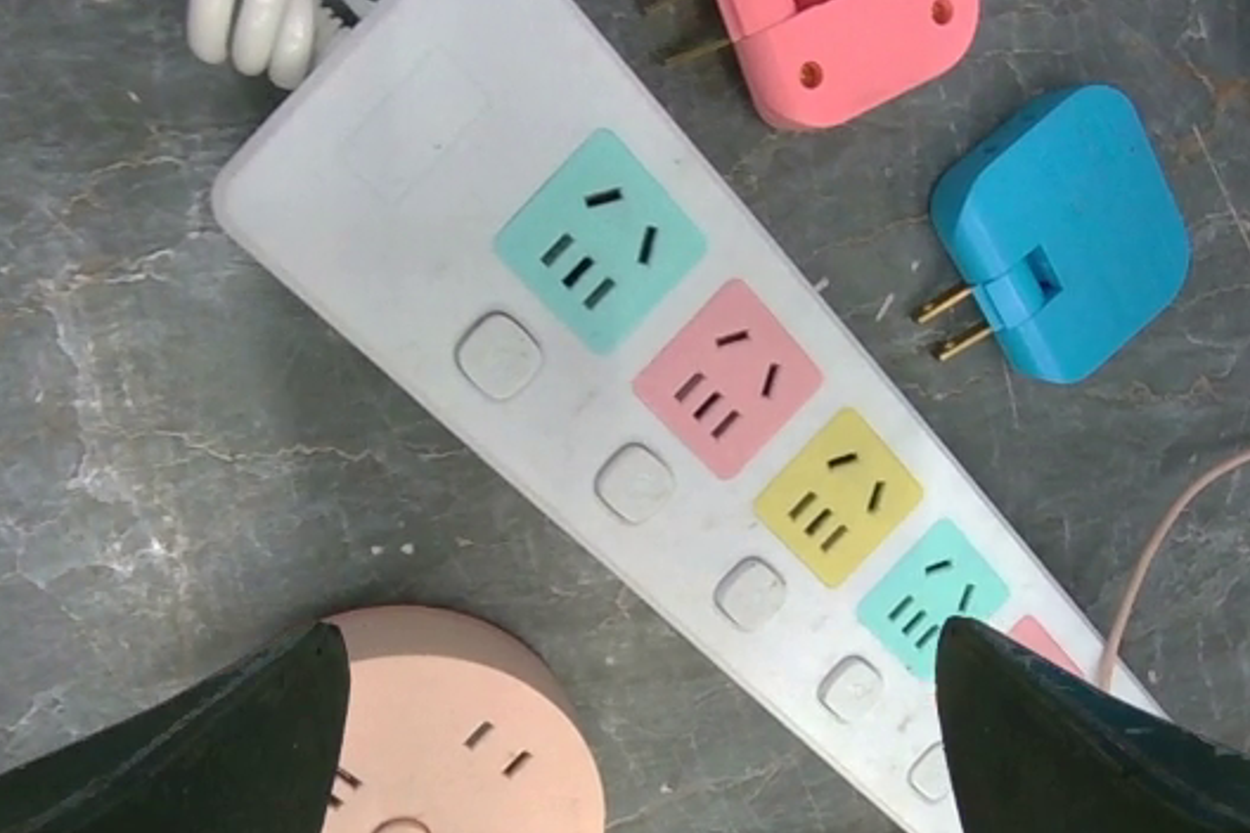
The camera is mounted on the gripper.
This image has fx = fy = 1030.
Query: To widen the gap between the blue plug near 1057,207 and the pink adapter near 846,17, which way in the picture should the blue plug near 1057,207 be slid, right or left?
Result: right
Query: To pass between the blue plug near 1057,207 and the pink adapter near 846,17 without going around either, which side of the pink adapter near 846,17 should the fingers skim past, left or right?
Result: right
